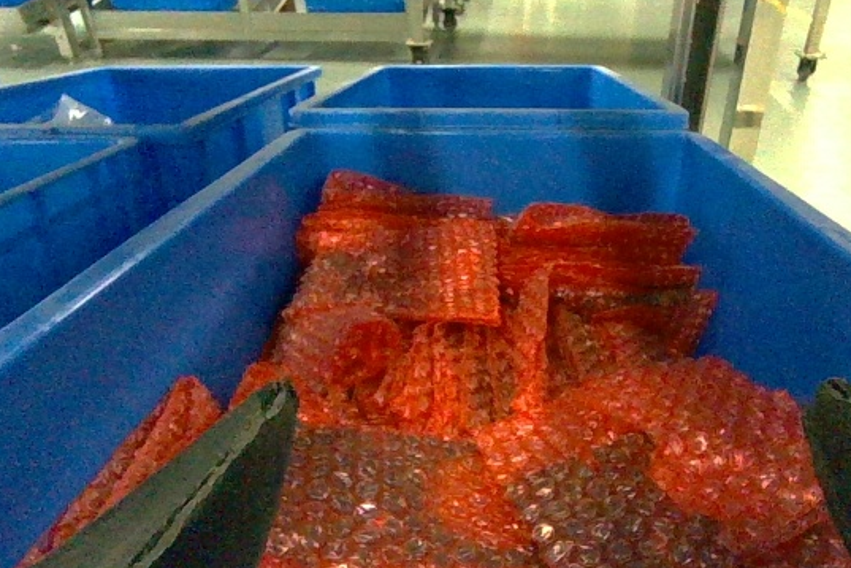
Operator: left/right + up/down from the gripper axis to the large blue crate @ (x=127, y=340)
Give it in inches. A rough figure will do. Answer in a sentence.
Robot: Aligning the claw with the large blue crate @ (x=127, y=340) in the gripper frame takes 6 inches left and 4 inches down.
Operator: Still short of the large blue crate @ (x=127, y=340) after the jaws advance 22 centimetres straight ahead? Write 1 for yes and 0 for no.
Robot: 0
